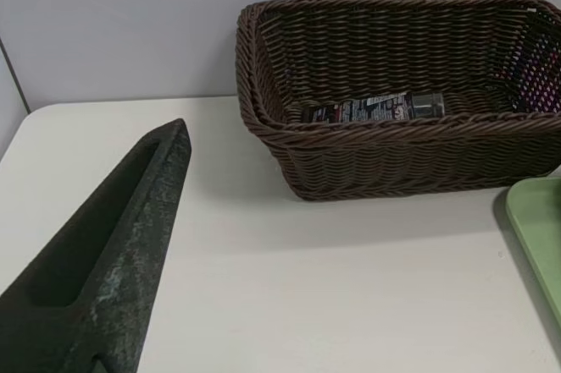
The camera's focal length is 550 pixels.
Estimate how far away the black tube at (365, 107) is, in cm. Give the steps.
True size ≈ 13.9 cm
Edge pixels: (304, 111), (444, 104)
Size in the image = sqrt((444 - 304)^2 + (111 - 104)^2) = 140 px
Depth = focal length * true size / size in the image = 550 * 13.9 / 140 = 54.6 cm
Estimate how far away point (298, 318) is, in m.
0.369
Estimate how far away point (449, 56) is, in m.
0.550
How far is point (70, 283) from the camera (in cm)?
7.6
